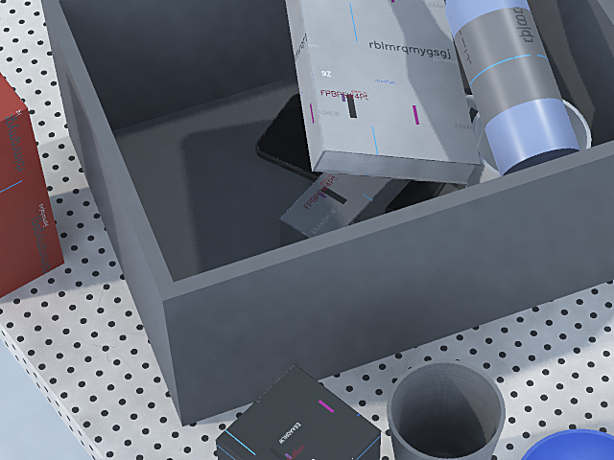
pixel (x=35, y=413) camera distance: 2.1 m.
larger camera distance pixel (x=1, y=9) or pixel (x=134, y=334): Pixel (x=1, y=9).
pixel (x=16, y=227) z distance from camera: 1.3 m.
